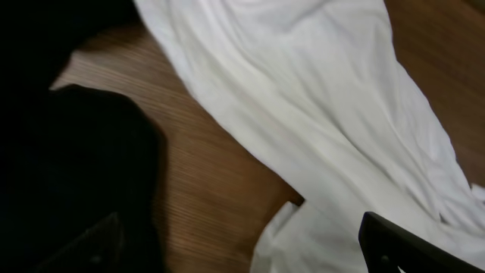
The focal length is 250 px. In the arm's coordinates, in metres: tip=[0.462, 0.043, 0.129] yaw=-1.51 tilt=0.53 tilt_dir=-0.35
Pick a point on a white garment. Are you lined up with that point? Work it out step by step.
White garment: pixel (289, 67)
Where the gripper would land: (208, 175)
Gap right in the image ≈ 0.081 m
Gap up in the image ≈ 0.108 m
Image right, in the arm's axes = (cos(yaw), sin(yaw)) = (cos(-1.51), sin(-1.51)) = (0.061, -0.998)
Image up, in the arm's axes = (-sin(yaw), cos(yaw)) = (0.998, 0.061)
Move = gap right * image right + gap up * image up = 0.081 * (0.061, -0.998) + 0.108 * (0.998, 0.061) = (0.113, -0.074) m
Goal = tip + move = (0.462, 0.043) + (0.113, -0.074) = (0.575, -0.031) m
Length of the move = sqrt(0.113^2 + (-0.074)^2) = 0.135 m
Lined up (within 0.02 m)? 0.135 >= 0.02, so no
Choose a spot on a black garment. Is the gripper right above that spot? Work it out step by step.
Black garment: pixel (83, 143)
Where the gripper would land: (208, 175)
Gap right in the image ≈ -0.099 m
Gap up in the image ≈ 0.029 m
Image right, in the arm's axes = (cos(yaw), sin(yaw)) = (cos(-1.51), sin(-1.51)) = (0.061, -0.998)
Image up, in the arm's axes = (-sin(yaw), cos(yaw)) = (0.998, 0.061)
Move = gap right * image right + gap up * image up = -0.099 * (0.061, -0.998) + 0.029 * (0.998, 0.061) = (0.023, 0.101) m
Goal = tip + move = (0.462, 0.043) + (0.023, 0.101) = (0.485, 0.144) m
Length of the move = sqrt(0.023^2 + 0.101^2) = 0.104 m
Lined up (within 0.02 m)? 0.104 >= 0.02, so no
